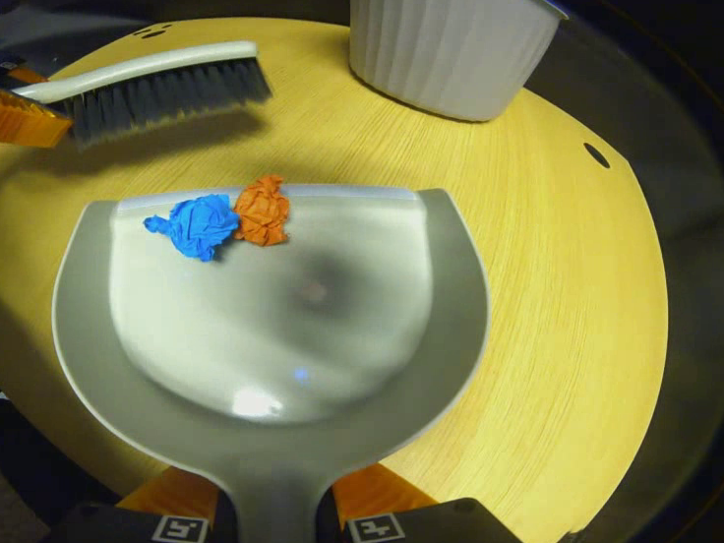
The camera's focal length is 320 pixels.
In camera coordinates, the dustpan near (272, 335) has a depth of 0.15 metres.
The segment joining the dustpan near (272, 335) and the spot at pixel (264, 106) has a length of 0.24 metres.
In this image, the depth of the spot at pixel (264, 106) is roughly 0.25 metres.
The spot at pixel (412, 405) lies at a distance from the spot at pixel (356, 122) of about 0.25 metres.
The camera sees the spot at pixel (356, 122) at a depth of 0.25 metres.
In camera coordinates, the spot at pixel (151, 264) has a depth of 0.15 metres.
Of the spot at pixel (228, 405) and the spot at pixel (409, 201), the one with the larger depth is the spot at pixel (409, 201).
